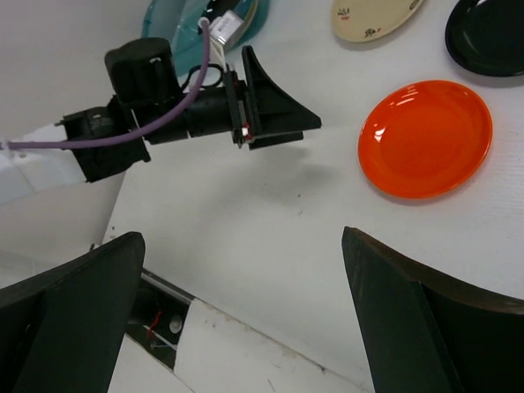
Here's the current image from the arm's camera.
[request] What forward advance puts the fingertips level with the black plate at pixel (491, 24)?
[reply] 328 millimetres.
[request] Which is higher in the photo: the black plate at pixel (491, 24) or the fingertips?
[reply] The black plate at pixel (491, 24).
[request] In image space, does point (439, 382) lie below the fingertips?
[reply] Yes.
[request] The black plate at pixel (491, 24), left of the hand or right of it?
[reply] Right.
